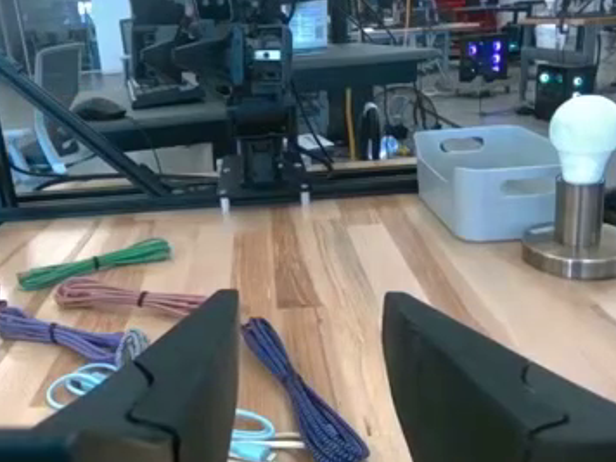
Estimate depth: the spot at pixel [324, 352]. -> Approximately 0.432 m.
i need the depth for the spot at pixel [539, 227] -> Approximately 0.604 m.
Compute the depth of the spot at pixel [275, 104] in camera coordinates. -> Approximately 0.710 m.
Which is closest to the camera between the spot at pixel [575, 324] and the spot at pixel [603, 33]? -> The spot at pixel [575, 324].
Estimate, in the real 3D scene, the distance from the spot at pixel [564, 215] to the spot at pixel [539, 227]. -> Approximately 0.059 m.
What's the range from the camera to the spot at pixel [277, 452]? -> Approximately 0.334 m.
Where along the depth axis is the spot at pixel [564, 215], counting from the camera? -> Approximately 0.545 m.
